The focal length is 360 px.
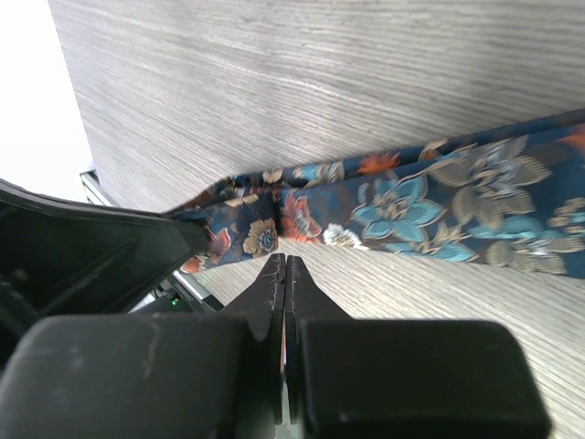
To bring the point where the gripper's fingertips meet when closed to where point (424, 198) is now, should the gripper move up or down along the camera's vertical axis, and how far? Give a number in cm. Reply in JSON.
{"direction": "up", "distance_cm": 2.6}

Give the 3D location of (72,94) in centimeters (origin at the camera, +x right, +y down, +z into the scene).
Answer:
(-28.2, -15.9, 45.2)

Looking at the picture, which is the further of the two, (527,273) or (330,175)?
(330,175)

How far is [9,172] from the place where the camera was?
1.587 ft

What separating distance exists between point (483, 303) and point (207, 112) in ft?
0.638

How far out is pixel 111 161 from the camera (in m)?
0.426

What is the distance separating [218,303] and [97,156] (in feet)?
0.876

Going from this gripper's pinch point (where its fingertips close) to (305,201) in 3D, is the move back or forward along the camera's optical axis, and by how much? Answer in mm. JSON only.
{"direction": "forward", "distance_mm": 31}

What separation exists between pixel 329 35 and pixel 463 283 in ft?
0.386

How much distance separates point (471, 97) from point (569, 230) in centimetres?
5.2

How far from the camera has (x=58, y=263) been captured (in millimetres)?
147

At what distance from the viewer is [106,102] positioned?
1.206 feet

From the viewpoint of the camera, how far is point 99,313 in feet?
0.520

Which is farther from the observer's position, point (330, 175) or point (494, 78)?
point (330, 175)

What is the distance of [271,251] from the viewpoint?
0.210 m

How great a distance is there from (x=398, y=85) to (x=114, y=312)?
0.155 meters

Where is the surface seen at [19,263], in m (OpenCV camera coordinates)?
(-0.107, 0.017, 0.139)

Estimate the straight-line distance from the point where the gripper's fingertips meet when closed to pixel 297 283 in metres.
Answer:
0.042

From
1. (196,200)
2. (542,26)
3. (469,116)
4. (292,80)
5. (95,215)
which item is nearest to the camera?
(542,26)

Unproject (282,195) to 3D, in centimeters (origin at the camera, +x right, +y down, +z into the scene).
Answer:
(-0.6, -1.3, 19.5)

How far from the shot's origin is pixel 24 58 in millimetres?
432

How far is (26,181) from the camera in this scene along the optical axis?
1.664 ft

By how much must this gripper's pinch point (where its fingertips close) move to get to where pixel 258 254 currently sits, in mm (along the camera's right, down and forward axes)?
(-17, 2, 52)

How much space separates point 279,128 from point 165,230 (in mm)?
79

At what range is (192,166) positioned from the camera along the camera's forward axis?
282 mm

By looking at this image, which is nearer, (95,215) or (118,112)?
(95,215)

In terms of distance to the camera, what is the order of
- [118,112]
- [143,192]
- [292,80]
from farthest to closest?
[143,192], [118,112], [292,80]
